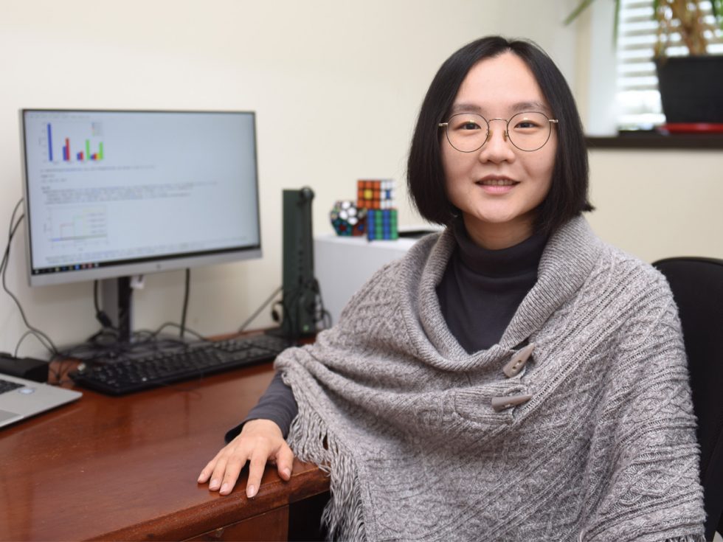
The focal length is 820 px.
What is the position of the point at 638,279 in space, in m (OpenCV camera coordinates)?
(0.39, 0.01, 1.15)

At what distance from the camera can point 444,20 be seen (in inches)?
97.5

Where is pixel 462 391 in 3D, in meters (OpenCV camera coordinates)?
(0.15, 0.18, 1.19)

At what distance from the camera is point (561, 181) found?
123 centimetres

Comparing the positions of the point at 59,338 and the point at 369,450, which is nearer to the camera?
the point at 369,450

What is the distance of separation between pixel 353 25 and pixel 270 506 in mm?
1480

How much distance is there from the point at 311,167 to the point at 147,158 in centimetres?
57

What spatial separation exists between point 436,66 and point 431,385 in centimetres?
146

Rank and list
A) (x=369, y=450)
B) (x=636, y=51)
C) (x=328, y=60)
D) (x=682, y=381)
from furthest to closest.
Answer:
(x=636, y=51), (x=328, y=60), (x=369, y=450), (x=682, y=381)

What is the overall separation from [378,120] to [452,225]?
103 centimetres

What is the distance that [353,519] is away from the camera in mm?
1218

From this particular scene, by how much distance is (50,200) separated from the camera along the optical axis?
1584mm

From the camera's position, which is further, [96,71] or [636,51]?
[636,51]

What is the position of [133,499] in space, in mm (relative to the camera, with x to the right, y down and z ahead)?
(-303, 304, 1084)

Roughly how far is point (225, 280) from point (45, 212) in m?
0.57

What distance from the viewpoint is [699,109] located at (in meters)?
2.45

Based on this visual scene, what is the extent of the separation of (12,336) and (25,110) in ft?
1.56

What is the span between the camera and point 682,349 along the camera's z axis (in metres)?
1.11

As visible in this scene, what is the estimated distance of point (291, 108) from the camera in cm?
212

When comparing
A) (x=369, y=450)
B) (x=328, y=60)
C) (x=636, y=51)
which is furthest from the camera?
(x=636, y=51)

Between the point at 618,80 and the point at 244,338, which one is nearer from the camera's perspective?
the point at 244,338

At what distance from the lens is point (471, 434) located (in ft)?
3.89

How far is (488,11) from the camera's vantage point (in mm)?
2609
